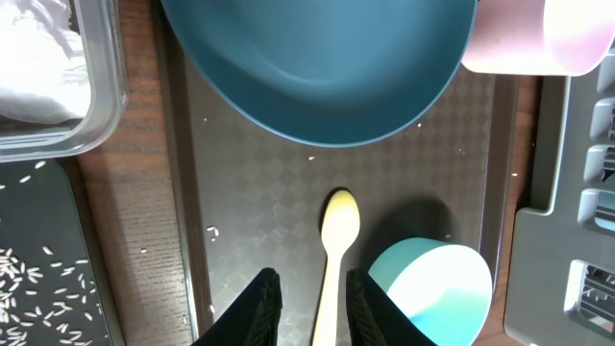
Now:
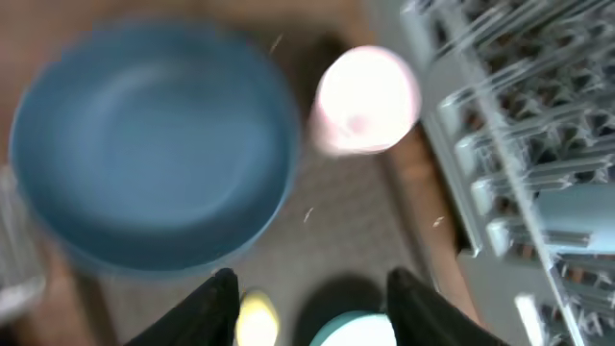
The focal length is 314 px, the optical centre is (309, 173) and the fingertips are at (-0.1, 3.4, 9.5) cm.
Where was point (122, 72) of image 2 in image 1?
out of view
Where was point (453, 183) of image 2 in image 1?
[563, 139]
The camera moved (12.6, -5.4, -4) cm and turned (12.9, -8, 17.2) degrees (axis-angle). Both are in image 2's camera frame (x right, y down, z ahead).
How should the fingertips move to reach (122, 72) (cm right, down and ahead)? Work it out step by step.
In image 1: out of view, so can't triangulate
Depth ≈ 26.6 cm
Right of the camera ≈ -16.1 cm
Down from the camera ≈ -8.7 cm
Offset = (right, down, depth) - fingertips = (-16.1, -8.7, 26.6) - (-0.1, 3.4, 9.5) = (-16.0, -12.1, 17.1) cm
If I closed now, would that point be between the fingertips? no
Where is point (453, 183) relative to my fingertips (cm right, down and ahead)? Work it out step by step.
In image 1: (563, 139)
Lens distortion: small
Corrected for the turn = (563, 139) rotated by (-12.9, 8, -17.2) degrees = (622, 121)
Shift in x = 622 - 453 = 169 px
Pixels from centre = 622 - 309 = 313 px
Depth = (focal length · move right - pixels from centre · move ahead) / shift = (314 · 12.6 - 313 · (-4)) / 169 = (3956.4 - (-1252)) / 169 = 5208.4 / 169 = 30.8 cm
Right of the camera = (x - centre x) · depth / focal length = (453 - 309) · 30.8 / 314 = 14.1 cm
Down from the camera = (y - centre y) · depth / focal length = (183 - 173) · 30.8 / 314 = 1.0 cm
Offset = (right, down, depth) - fingertips = (14.1, 1.0, 30.8) - (-0.1, 3.4, 9.5) = (14.2, -2.4, 21.3) cm
If I closed now, would that point be between the fingertips? no
